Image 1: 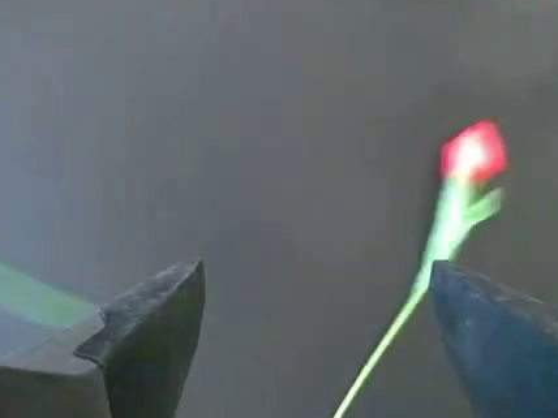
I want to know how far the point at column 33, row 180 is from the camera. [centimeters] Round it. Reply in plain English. The range from the camera to the point at column 33, row 180 is 28 centimetres.
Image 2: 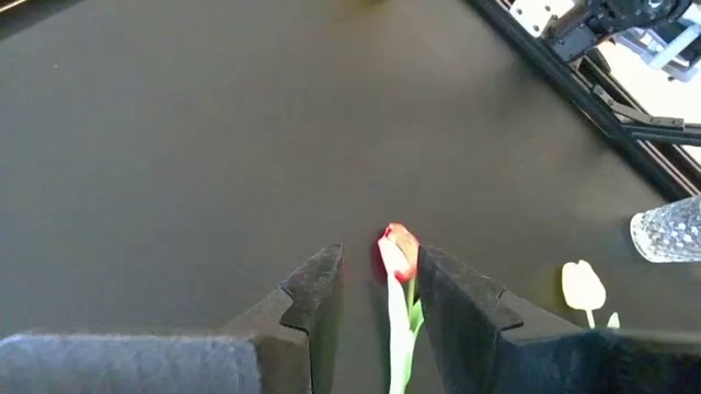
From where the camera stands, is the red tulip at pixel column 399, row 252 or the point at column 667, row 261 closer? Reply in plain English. Comparing the red tulip at pixel column 399, row 252 with the point at column 667, row 261, the nearer to the camera is the red tulip at pixel column 399, row 252.
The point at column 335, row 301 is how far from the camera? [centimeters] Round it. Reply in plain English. The distance between the lens and the point at column 335, row 301 is 8 centimetres.
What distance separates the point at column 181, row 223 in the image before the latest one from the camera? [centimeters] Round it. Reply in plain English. The scene depth at the point at column 181, row 223 in the image before the latest one is 30 centimetres.
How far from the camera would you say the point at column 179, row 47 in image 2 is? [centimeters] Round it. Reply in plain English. The scene depth at the point at column 179, row 47 in image 2 is 28 centimetres.
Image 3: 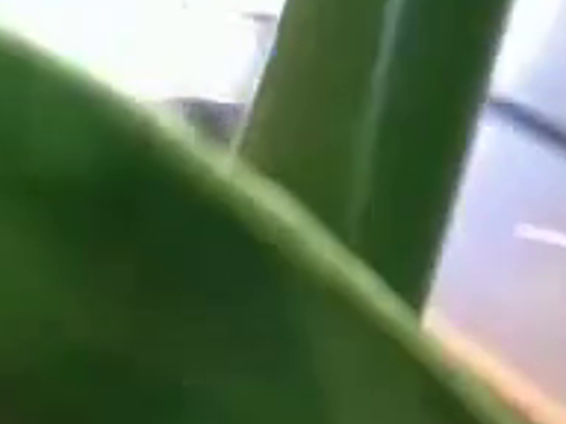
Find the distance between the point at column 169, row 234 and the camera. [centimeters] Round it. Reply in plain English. The point at column 169, row 234 has a depth from the camera of 6 centimetres.
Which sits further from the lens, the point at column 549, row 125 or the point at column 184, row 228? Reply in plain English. Looking at the point at column 184, row 228 and the point at column 549, row 125, the one further back is the point at column 549, row 125.
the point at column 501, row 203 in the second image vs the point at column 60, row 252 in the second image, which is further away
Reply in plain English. Out of the point at column 501, row 203 in the second image and the point at column 60, row 252 in the second image, the one further from the camera is the point at column 501, row 203 in the second image.
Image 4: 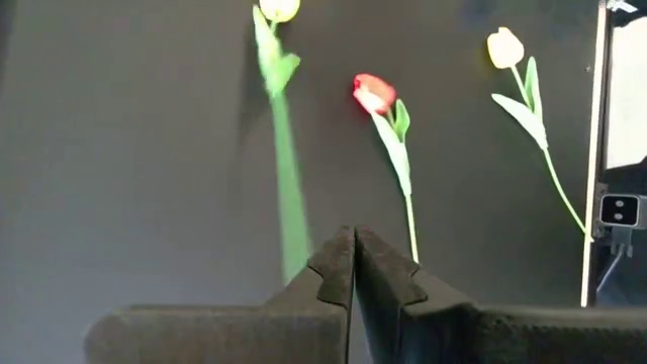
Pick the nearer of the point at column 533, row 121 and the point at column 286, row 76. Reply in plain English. Weighing the point at column 533, row 121 against the point at column 286, row 76 for camera distance, the nearer is the point at column 286, row 76.
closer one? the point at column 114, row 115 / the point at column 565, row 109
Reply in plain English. In the depth comparison of the point at column 114, row 115 and the point at column 565, row 109, the closer one is the point at column 114, row 115.
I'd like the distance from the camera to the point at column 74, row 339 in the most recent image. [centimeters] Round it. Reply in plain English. The distance between the lens and the point at column 74, row 339 in the most recent image is 26 centimetres.
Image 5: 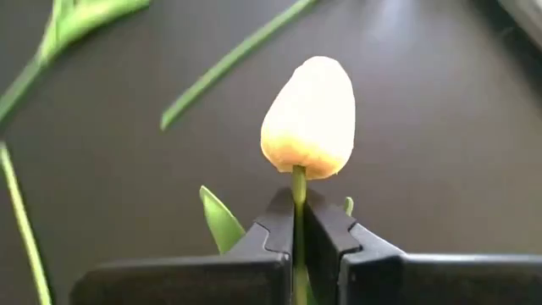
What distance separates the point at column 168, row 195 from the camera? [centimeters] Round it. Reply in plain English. The z-distance from the camera to the point at column 168, row 195 is 20 centimetres.
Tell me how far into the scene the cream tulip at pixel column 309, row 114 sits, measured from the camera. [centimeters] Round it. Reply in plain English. In this image, the depth of the cream tulip at pixel column 309, row 114 is roughly 9 centimetres.
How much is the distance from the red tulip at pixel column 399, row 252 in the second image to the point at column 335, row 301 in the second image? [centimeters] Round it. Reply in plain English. Going straight from the red tulip at pixel column 399, row 252 in the second image to the point at column 335, row 301 in the second image covers 20 centimetres.
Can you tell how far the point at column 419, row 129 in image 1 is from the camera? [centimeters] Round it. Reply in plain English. The point at column 419, row 129 in image 1 lies at roughly 35 centimetres from the camera.
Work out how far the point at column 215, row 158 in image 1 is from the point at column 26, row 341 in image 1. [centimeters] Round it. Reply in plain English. Straight-line distance, the point at column 215, row 158 in image 1 to the point at column 26, row 341 in image 1: 17 centimetres.
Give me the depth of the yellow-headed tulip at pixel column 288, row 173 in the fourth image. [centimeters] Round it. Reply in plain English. The photo places the yellow-headed tulip at pixel column 288, row 173 in the fourth image at a depth of 32 centimetres.
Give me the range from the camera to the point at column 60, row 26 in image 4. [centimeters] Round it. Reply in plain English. The camera's distance to the point at column 60, row 26 in image 4 comes out to 26 centimetres.
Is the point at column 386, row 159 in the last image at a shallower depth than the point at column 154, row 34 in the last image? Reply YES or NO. YES
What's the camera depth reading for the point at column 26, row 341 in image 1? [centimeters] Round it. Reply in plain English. The photo places the point at column 26, row 341 in image 1 at a depth of 27 centimetres.
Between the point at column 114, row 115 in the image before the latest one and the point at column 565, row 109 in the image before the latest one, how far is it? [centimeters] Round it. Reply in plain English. The distance separating the point at column 565, row 109 in the image before the latest one and the point at column 114, row 115 in the image before the latest one is roughly 56 centimetres.
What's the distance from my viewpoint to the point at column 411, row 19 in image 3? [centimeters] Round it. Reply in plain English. The point at column 411, row 19 in image 3 has a depth from the camera of 9 centimetres.
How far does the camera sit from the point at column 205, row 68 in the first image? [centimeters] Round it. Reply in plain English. The range from the camera to the point at column 205, row 68 in the first image is 31 centimetres.
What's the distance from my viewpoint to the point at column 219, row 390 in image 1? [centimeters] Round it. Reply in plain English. Seen from the camera, the point at column 219, row 390 in image 1 lies at a depth of 30 centimetres.
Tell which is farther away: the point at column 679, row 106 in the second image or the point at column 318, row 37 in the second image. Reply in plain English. As for the point at column 679, row 106 in the second image and the point at column 318, row 37 in the second image, the farther away is the point at column 679, row 106 in the second image.
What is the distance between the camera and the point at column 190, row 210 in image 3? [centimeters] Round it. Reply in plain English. The point at column 190, row 210 in image 3 is at a depth of 6 centimetres.
